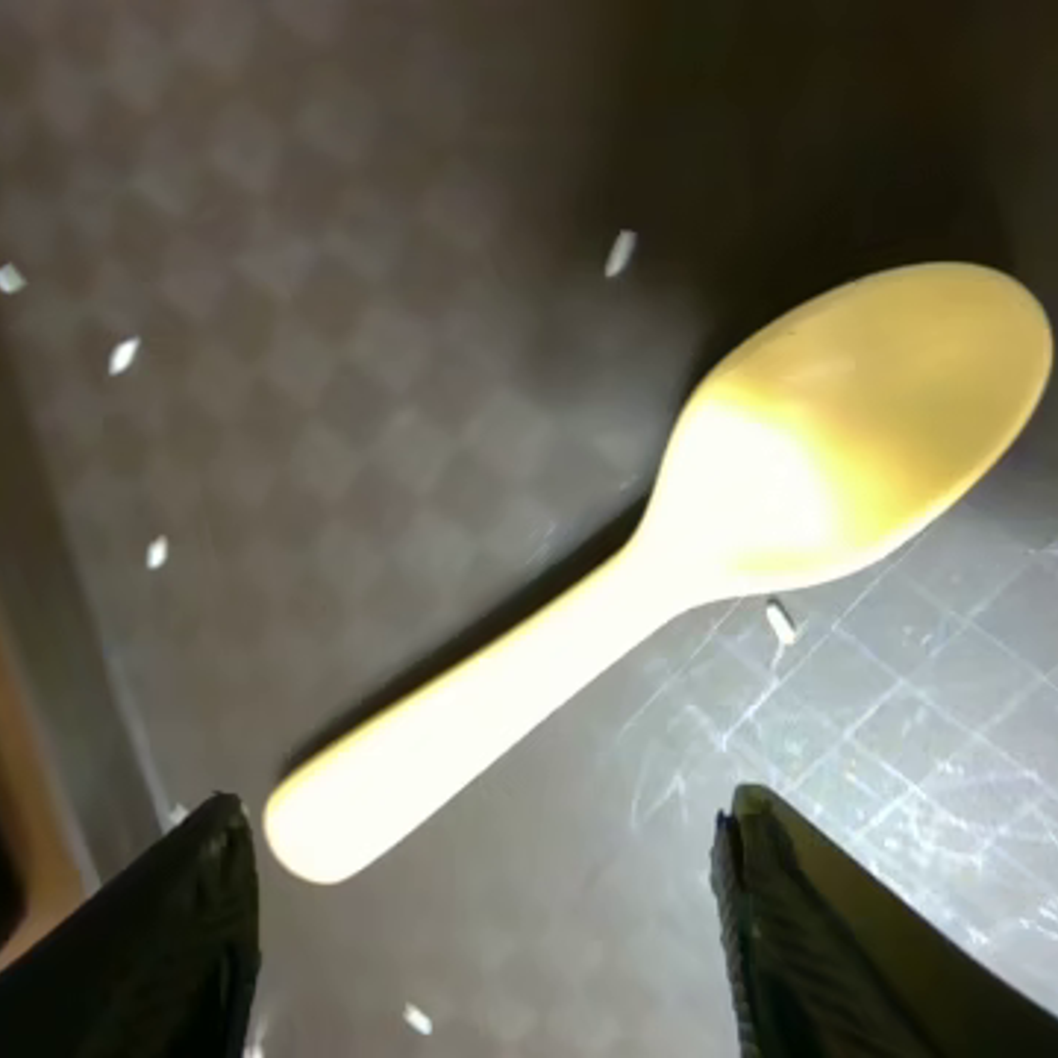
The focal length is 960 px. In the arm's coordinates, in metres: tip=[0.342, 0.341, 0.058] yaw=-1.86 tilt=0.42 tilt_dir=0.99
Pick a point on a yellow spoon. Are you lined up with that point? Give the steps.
Yellow spoon: at (853, 415)
Where the gripper would land: (624, 643)
Error right in the image ~ 0.028 m
Error up in the image ~ 0.038 m
Image right, in the arm's axes = (cos(yaw), sin(yaw)) = (cos(-1.86), sin(-1.86)) = (-0.285, -0.958)
Image up, in the arm's axes = (-sin(yaw), cos(yaw)) = (0.958, -0.285)
Move = error right * image right + error up * image up = 0.028 * (-0.285, -0.958) + 0.038 * (0.958, -0.285) = (0.028, -0.038) m
New position = tip + move = (0.342, 0.341) + (0.028, -0.038) = (0.370, 0.303) m
Length of the move = sqrt(0.028**2 + (-0.038)**2) = 0.047 m
Lined up (within 0.02 m)? 0.047 >= 0.02, so no
